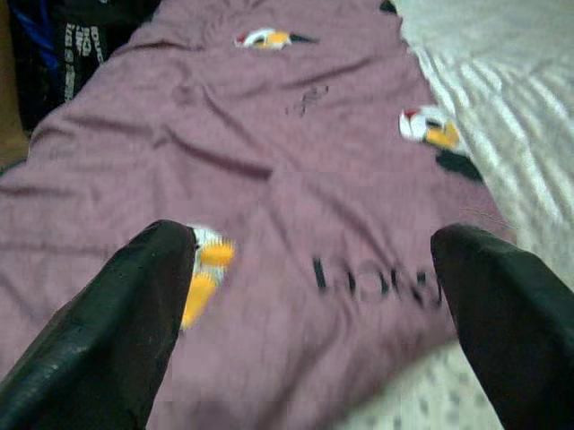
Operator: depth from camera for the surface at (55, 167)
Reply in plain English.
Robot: 37.1 cm from the camera.
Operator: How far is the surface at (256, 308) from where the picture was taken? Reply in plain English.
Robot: I'd estimate 20.6 cm.
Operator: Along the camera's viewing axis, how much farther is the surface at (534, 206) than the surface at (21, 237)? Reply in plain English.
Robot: Around 6.5 cm deeper.
